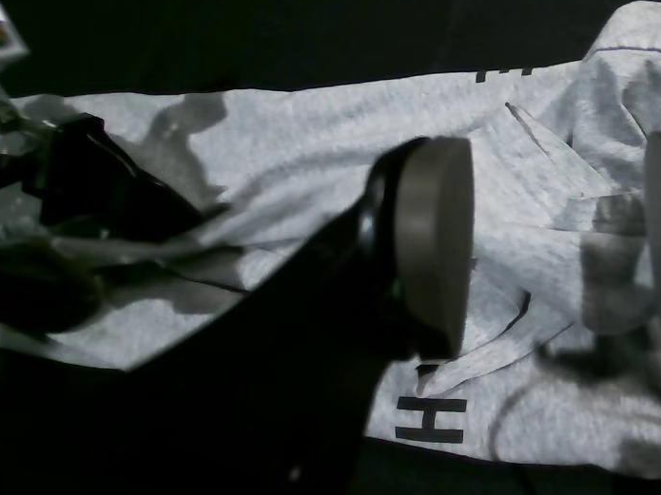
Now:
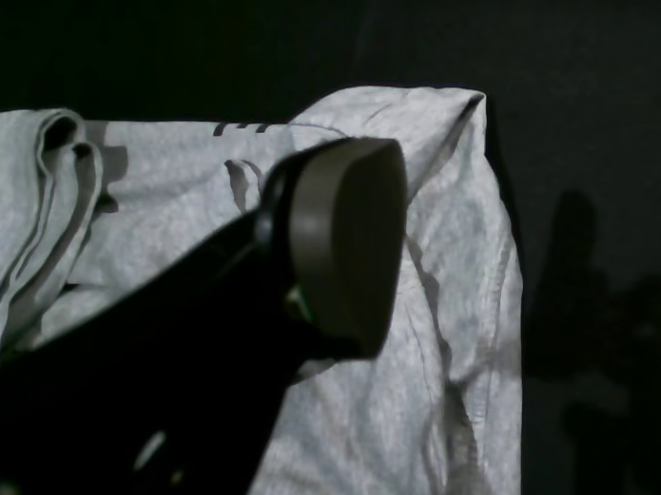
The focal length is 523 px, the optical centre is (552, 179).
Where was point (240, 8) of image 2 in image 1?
out of view
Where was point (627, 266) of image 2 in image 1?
out of view
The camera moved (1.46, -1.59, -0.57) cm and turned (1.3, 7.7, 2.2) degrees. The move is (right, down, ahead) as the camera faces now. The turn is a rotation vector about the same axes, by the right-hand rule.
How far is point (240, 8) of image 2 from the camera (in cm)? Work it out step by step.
Same point in image 1: out of view, so can't triangulate
Depth by eye ≈ 34.4 cm
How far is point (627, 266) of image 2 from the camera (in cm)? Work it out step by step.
Same point in image 1: out of view, so can't triangulate
Depth by eye ≈ 27.4 cm
